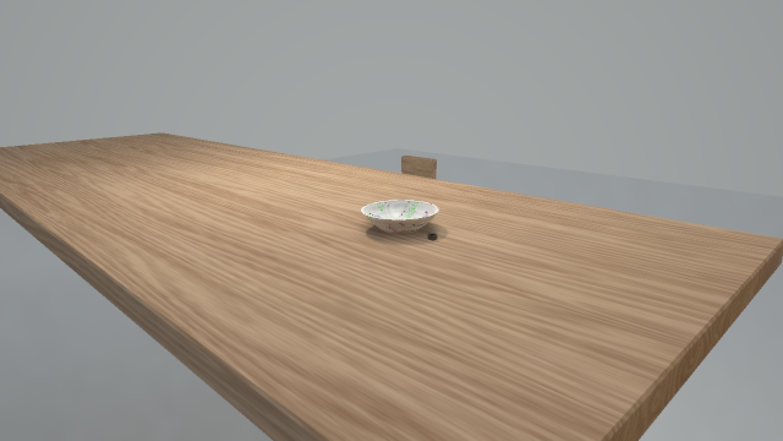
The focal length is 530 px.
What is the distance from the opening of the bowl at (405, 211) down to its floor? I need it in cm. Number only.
1.7

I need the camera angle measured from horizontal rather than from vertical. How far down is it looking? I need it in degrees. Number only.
16

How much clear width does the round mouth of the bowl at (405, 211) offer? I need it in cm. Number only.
8.5

